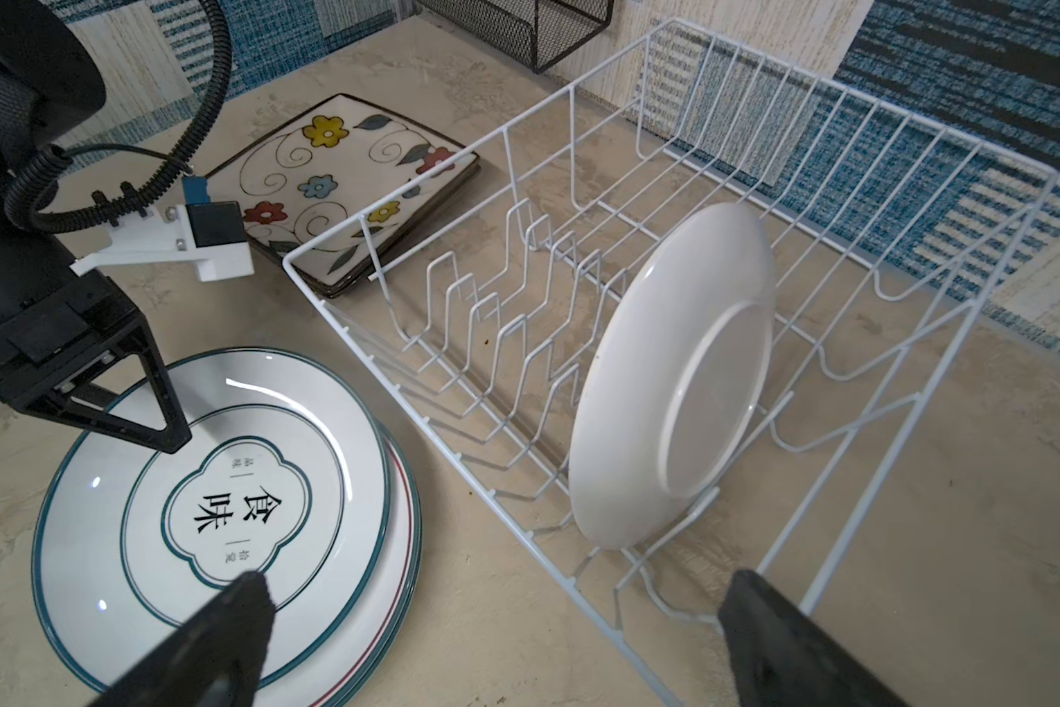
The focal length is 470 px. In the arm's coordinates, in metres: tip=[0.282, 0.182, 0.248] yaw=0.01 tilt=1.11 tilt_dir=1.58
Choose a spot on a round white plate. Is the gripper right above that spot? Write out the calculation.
Round white plate: pixel (272, 486)
Spot straight below the gripper: (497, 674)
Offset right in the image ~ -0.157 m
Offset up in the image ~ 0.104 m
Image right, in the arm's axes = (cos(yaw), sin(yaw)) = (cos(0.01), sin(0.01)) = (1.000, 0.010)
Image up, in the arm's axes = (-sin(yaw), cos(yaw)) = (-0.010, 1.000)
Move = offset right * image right + offset up * image up = -0.157 * (1.000, 0.010) + 0.104 * (-0.010, 1.000) = (-0.158, 0.102) m
Target = tip + move = (0.282, 0.182) + (-0.158, 0.102) = (0.124, 0.284) m
Distance to move = sqrt((-0.158)**2 + 0.102**2) = 0.188 m
Lined up (within 0.02 m)? 0.188 >= 0.02, so no
